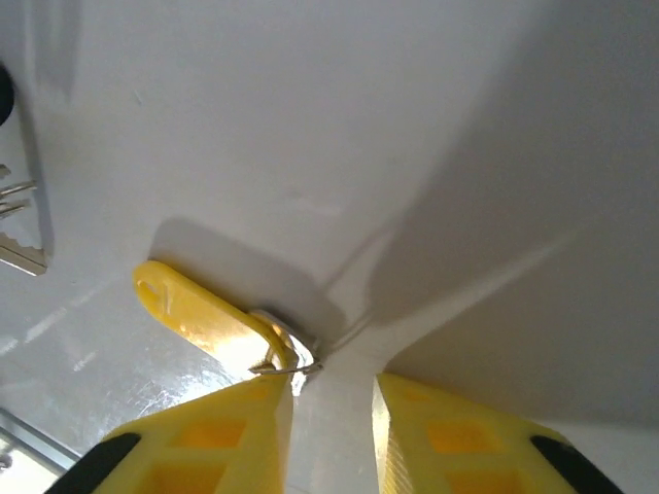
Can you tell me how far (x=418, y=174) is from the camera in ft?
0.216

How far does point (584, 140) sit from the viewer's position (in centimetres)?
5.4

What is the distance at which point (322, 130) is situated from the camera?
0.228 ft

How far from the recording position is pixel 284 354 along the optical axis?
96mm

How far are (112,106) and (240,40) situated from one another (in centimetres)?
3.8

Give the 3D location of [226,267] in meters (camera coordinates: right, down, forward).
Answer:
(-0.024, 0.005, 0.096)

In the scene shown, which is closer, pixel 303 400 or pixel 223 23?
pixel 223 23

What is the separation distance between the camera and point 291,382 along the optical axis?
0.100 metres

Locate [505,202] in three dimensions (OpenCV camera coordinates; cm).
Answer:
(2.7, -0.7, 6.2)

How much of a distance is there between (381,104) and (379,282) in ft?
0.109

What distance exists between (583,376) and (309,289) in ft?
0.174

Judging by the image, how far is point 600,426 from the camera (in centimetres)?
7.2

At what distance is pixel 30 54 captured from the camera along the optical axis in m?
0.092

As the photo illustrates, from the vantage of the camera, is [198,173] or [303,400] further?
[303,400]

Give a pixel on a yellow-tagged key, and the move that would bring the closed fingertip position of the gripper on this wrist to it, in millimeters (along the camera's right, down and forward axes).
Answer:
[201, 314], offset (-33, -17, 7)

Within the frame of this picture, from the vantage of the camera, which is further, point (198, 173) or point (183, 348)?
point (183, 348)

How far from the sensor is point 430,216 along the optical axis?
0.224 feet

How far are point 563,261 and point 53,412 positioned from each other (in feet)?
0.787
